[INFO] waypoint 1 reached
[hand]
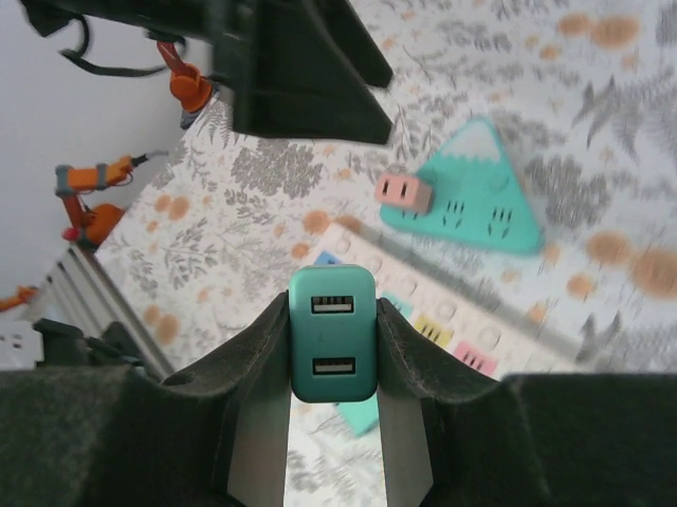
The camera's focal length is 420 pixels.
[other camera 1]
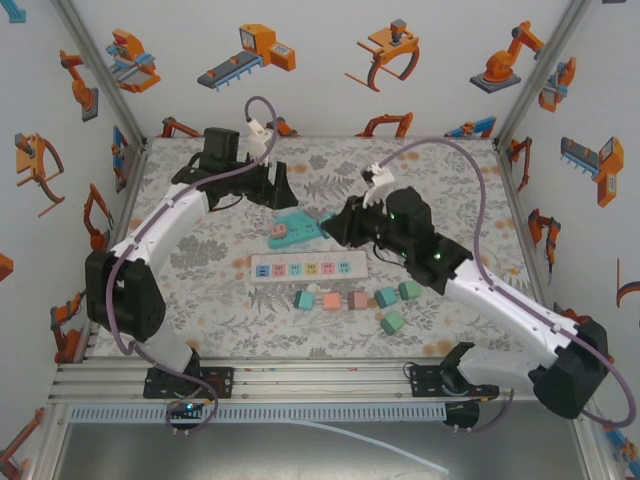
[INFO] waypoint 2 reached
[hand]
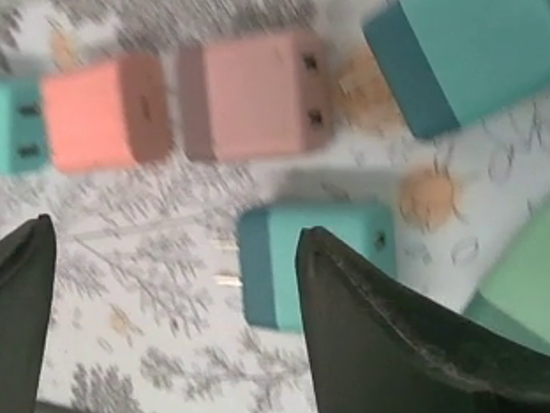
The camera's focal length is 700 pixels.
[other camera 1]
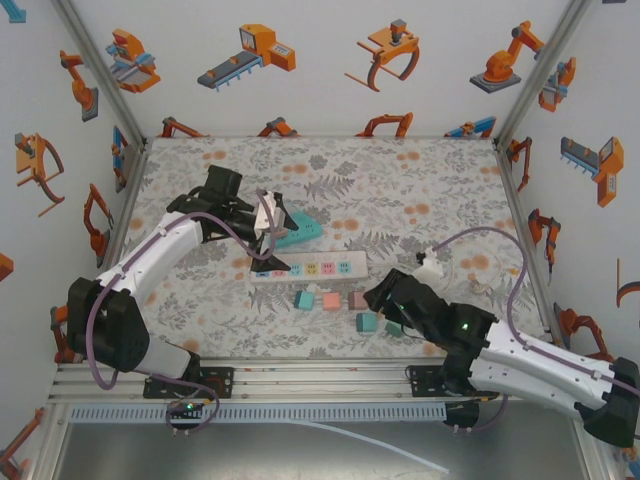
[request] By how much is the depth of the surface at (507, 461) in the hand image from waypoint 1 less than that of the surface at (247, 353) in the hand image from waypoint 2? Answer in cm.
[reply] 22.7 centimeters
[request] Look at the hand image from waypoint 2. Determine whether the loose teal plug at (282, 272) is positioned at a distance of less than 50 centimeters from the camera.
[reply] Yes
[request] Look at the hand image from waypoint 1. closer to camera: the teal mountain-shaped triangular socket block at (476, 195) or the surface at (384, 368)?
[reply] The surface at (384, 368)
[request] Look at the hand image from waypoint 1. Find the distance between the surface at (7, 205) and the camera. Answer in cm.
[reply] 61.4 centimeters
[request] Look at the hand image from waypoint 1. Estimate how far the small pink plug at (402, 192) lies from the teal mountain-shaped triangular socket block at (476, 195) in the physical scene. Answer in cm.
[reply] 7.0 centimeters
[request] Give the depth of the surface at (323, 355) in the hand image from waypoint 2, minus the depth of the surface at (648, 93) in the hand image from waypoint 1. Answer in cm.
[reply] -25.1 centimeters
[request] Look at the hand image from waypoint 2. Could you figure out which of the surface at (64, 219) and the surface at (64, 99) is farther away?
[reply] The surface at (64, 219)
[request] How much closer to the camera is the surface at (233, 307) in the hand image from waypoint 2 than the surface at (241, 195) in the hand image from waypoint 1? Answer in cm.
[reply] 29.4 centimeters
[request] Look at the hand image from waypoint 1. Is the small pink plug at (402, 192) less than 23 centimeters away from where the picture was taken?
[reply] No
